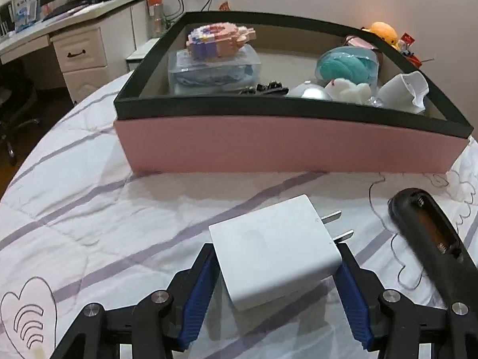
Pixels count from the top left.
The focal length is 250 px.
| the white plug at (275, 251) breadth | 0.049 m |
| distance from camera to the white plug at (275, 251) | 0.103 m |
